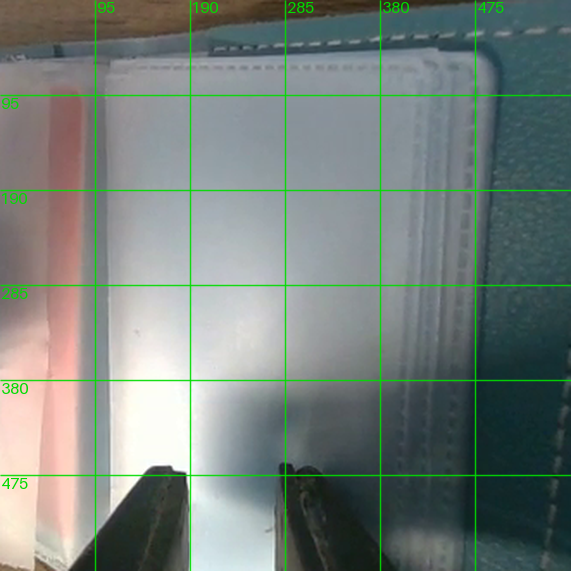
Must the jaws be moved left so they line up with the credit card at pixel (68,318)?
yep
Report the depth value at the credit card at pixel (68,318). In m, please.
about 0.125 m
